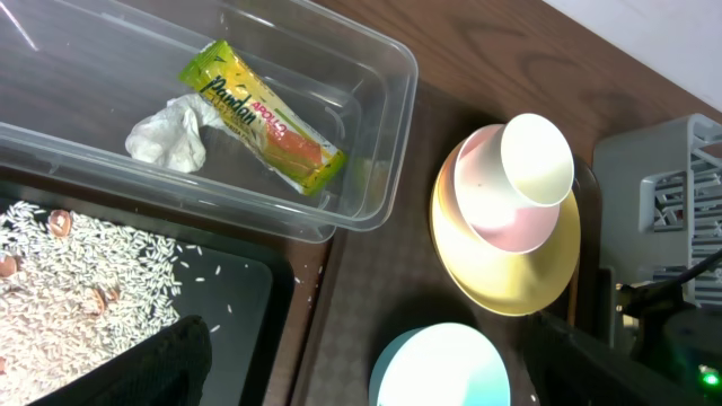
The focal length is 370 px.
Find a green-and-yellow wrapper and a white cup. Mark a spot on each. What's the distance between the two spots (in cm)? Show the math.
Green-and-yellow wrapper: at (287, 144), depth ≈ 29.8 cm
White cup: at (517, 168), depth ≈ 29.8 cm
Difference in the image plane ≈ 18.8 cm
Depth difference = 29.8 − 29.8 = 0.0 cm
Distance = √(difference in the image plane² + depth difference²) = √(18.8² + 0.0²) = 18.8 cm
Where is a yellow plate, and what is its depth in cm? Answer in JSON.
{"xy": [512, 282], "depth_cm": 37.3}
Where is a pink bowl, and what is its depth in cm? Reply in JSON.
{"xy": [514, 229], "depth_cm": 35.8}
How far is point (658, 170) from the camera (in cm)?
38.1
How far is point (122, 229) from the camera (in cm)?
26.1
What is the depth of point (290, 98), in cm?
32.0
